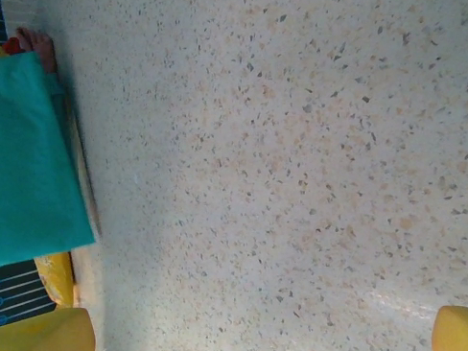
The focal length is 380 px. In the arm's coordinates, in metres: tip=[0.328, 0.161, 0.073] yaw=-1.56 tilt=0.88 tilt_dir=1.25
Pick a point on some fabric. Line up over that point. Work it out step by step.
Fabric: pixel (17, 209)
Where the gripper would land: (395, 259)
Offset right in the image ≈ -0.349 m
Offset up in the image ≈ -0.038 m, after correcting for the viewing angle (in raw pixels, the point is above the landing spot)
Image right, in the arm's axes = (cos(yaw), sin(yaw)) = (cos(-1.56), sin(-1.56)) = (0.011, -1.000)
Image up, in the arm's axes = (-sin(yaw), cos(yaw)) = (1.000, 0.011)
Move = offset right × image right + offset up × image up = -0.349 × (0.011, -1.000) + (-0.038) × (1.000, 0.011) = (-0.042, 0.349) m
Target = tip + move = (0.328, 0.161) + (-0.042, 0.349) = (0.286, 0.510) m
Length of the move = √((-0.042)² + 0.349²) = 0.352 m
Lined up already (within 0.02 m)? 0.352 ≥ 0.02, so no
